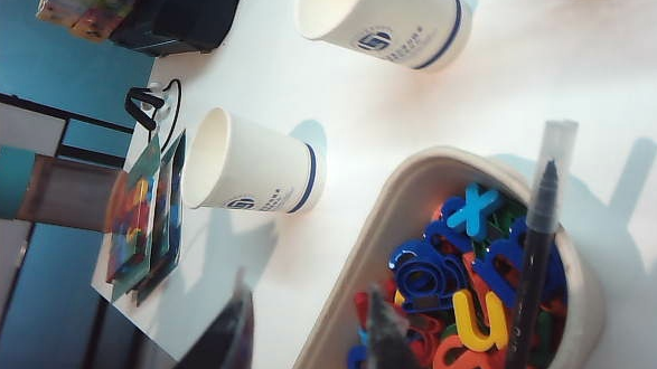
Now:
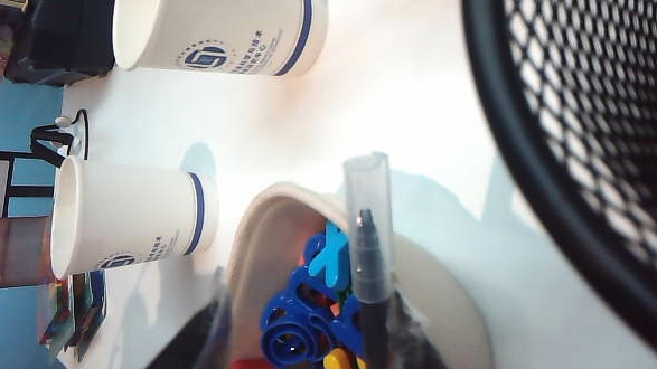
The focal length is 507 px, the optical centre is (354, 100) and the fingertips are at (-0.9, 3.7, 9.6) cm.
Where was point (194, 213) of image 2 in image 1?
[307, 176]
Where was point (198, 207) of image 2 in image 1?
[311, 172]
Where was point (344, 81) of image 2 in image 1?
[480, 81]
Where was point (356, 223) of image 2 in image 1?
[543, 169]
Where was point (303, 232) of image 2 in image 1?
[438, 196]
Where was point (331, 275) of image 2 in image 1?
[473, 227]
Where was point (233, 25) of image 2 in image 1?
[404, 18]
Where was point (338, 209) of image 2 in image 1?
[502, 168]
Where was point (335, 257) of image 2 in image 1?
[476, 214]
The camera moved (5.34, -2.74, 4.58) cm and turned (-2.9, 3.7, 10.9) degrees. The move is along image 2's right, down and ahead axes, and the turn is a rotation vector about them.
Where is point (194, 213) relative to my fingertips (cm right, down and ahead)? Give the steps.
Match in image 1: (307, 176)
Lens distortion: small
Corrected for the turn = (307, 176) rotated by (2.9, -3.7, -10.9) degrees = (287, 161)
Disparity in x = 287 - 194 = 93 px
Pixels from centre = 287 - 354 = -67 px
Depth = (focal length × move right - pixels from centre × move ahead) / disparity = (507 × 5.34 - (-67) × 4.58) / 93 = (2707.38 - (-306.86)) / 93 = 3014.24 / 93 = 32.4 cm
Right of the camera = (x - centre x) × depth / focal length = (194 - 354) × 32.4 / 507 = -10.2 cm
Down from the camera = (y - centre y) × depth / focal length = (213 - 100) × 32.4 / 507 = 7.2 cm
Offset = (right, down, depth) - fingertips = (-10.2, 7.2, 32.4) - (-0.9, 3.7, 9.6) = (-9.3, 3.5, 22.8) cm
Between the fingers? no
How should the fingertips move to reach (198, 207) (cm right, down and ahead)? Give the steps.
Match in image 1: (311, 172)
Lens distortion: small
Corrected for the turn = (311, 172) rotated by (2.9, -3.7, -10.9) degrees = (290, 156)
Disparity in x = 290 - 198 = 92 px
Pixels from centre = 290 - 354 = -64 px
Depth = (focal length × move right - pixels from centre × move ahead) / disparity = (507 × 5.34 - (-64) × 4.58) / 92 = (2707.38 - (-293.12)) / 92 = 3000.5 / 92 = 32.6 cm
Right of the camera = (x - centre x) × depth / focal length = (198 - 354) × 32.6 / 507 = -10.0 cm
Down from the camera = (y - centre y) × depth / focal length = (207 - 100) × 32.6 / 507 = 6.9 cm
Offset = (right, down, depth) - fingertips = (-10.0, 6.9, 32.6) - (-0.9, 3.7, 9.6) = (-9.1, 3.2, 23.0) cm
Between the fingers? no
